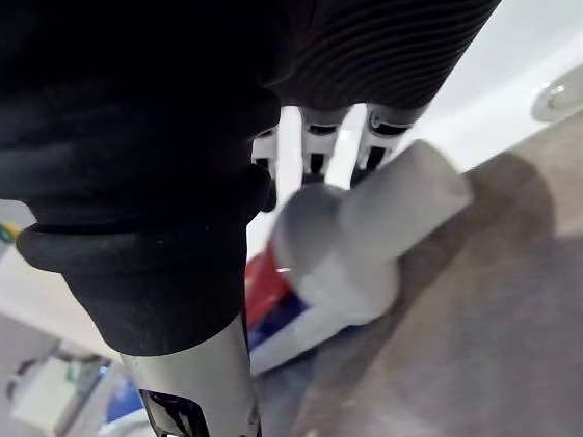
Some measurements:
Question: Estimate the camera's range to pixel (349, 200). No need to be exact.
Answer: It's 0.11m away.

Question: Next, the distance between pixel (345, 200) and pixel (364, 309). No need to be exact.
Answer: It's about 0.04m.

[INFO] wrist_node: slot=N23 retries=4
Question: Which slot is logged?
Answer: The logged slot is N23.

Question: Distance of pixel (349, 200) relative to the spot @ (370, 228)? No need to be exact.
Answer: Close to 0.01m.

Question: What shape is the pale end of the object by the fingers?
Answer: Roughly cylindrical, with a rounded end.

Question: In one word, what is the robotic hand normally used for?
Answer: Grasping

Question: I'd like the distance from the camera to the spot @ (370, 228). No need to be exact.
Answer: Somewhere near 0.10m.

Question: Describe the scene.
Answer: A black and silver robotic gripper fills much of the view, with its jointed fingers near a white, red and blue object. The object lies on a greyish-brown surface beside a white edge. Some blurry items are visible at the lower left.

